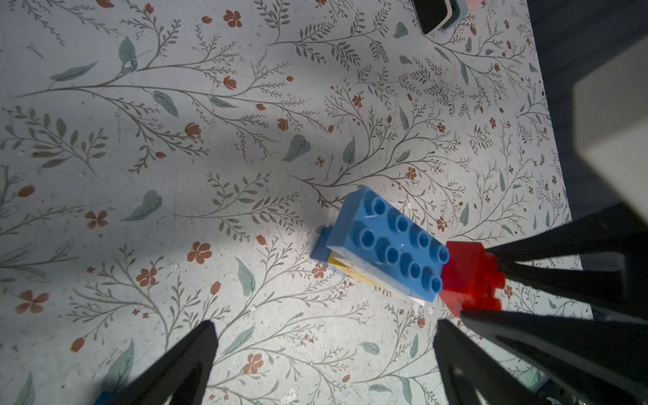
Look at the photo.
Operator: How far past the fingertips, in the pointing direction, is the blue brick at 374,235?
A) 5.0 cm B) 2.7 cm
Robot: B
Operator: how much left or right till im lined up with the blue brick at 374,235
A) 2.4 cm to the left B) 2.4 cm to the right
Robot: B
Operator: Using the camera on the wrist, should the hand be nudged up or down to point right at the blue brick at 374,235?
A) up B) down
Robot: A
